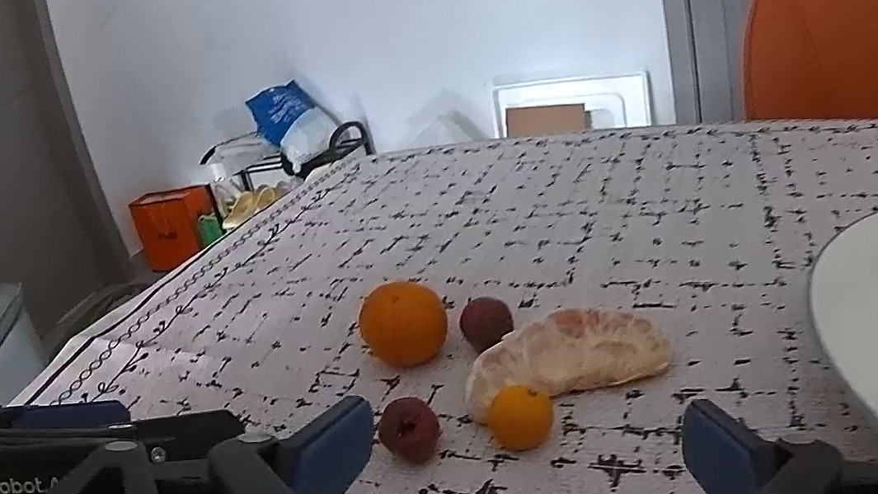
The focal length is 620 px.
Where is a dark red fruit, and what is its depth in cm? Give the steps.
Pixel: (409, 427)
Endpoints: (384, 408), (436, 450)
Apparent size = √((436 − 384)² + (450 − 408)²) = 67 px
Physical size ≈ 2.6 cm
Depth = focal length × physical size / apparent size = 620 × 2.6 / 67 = 24.1 cm
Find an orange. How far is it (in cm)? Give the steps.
Pixel: (405, 319)
Endpoints: (359, 324), (447, 324)
Apparent size = 447 − 359 = 88 px
Physical size ≈ 4.2 cm
Depth = focal length × physical size / apparent size = 620 × 4.2 / 88 = 29.6 cm
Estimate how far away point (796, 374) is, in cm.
23.2
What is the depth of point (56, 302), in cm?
207.3
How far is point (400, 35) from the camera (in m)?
1.81
